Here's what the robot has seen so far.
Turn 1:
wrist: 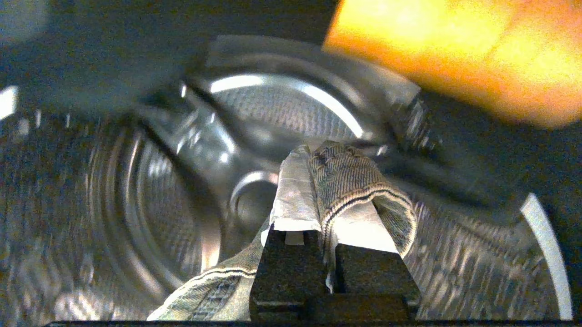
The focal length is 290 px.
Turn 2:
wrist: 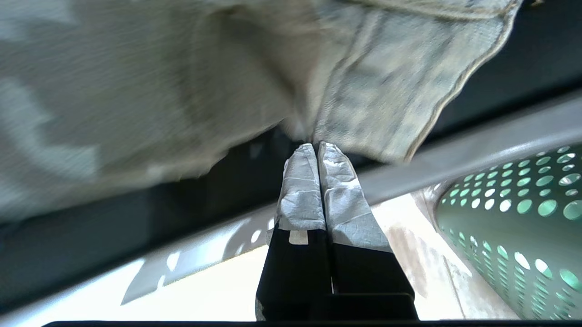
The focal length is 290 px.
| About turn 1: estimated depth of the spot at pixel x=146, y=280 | 522 millimetres |
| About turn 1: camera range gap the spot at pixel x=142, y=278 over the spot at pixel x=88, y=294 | 88 millimetres |
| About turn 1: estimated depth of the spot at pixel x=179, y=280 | 559 millimetres |
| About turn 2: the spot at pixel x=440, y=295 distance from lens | 534 millimetres |
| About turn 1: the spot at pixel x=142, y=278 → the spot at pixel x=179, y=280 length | 67 millimetres |
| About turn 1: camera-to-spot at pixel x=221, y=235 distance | 563 millimetres |
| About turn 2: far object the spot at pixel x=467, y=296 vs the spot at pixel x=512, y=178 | the spot at pixel x=467, y=296 |
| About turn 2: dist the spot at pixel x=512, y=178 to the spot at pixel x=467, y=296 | 280 millimetres |
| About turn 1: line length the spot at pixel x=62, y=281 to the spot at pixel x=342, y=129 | 527 millimetres |
